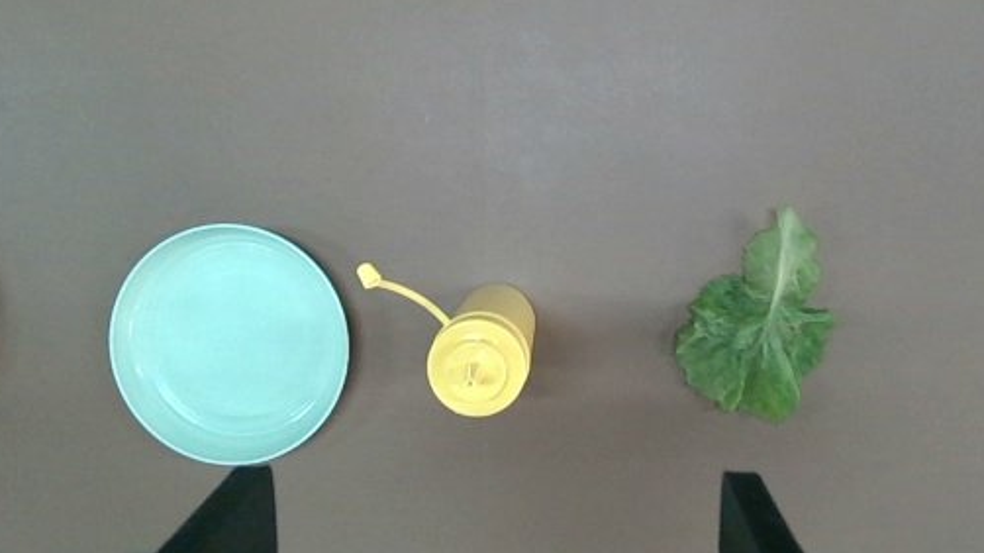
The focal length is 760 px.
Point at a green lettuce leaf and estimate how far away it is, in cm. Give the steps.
Position in the image: (753, 338)
Endpoints: (720, 403), (806, 229)
Size in pixels = sqrt((806 - 720)**2 + (403 - 229)**2) = 194 px
Physical size ~ 15.6 cm
Distance = focal length * physical size / size in pixels = 760 * 15.6 / 194 = 61.1 cm
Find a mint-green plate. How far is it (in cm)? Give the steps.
Position in the image: (230, 340)
Endpoints: (110, 344), (347, 344)
Size in pixels = 347 - 110 = 237 px
Physical size ~ 19.6 cm
Distance = focal length * physical size / size in pixels = 760 * 19.6 / 237 = 62.9 cm
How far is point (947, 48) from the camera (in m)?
0.61
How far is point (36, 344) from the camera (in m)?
0.65
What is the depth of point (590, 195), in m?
0.62
